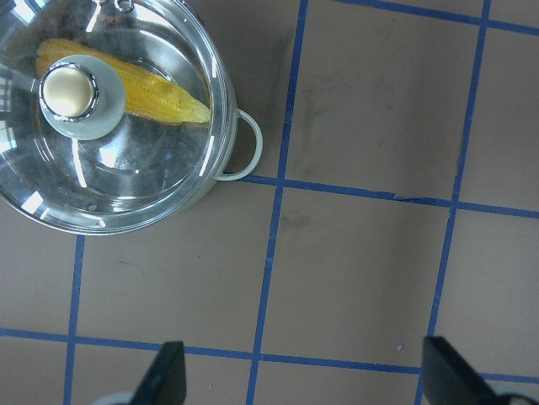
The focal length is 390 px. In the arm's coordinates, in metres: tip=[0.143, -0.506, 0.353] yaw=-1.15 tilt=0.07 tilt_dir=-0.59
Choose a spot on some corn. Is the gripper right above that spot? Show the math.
Corn: at (154, 97)
Going straight down, the gripper lands at: (265, 231)
Offset right in the picture ≈ -0.114 m
Offset up in the picture ≈ 0.153 m
Picture right, in the arm's axes = (cos(yaw), sin(yaw)) = (cos(-1.15), sin(-1.15)) = (0.408, -0.913)
Picture up, in the arm's axes = (-sin(yaw), cos(yaw)) = (0.913, 0.408)
Move = offset right × picture right + offset up × picture up = -0.114 × (0.408, -0.913) + 0.153 × (0.913, 0.408) = (0.093, 0.167) m
New position = tip + move = (0.143, -0.506) + (0.093, 0.167) = (0.236, -0.339) m
Distance to move = √(0.093² + 0.167²) = 0.191 m
Lined up (within 0.02 m)? 0.191 ≥ 0.02, so no
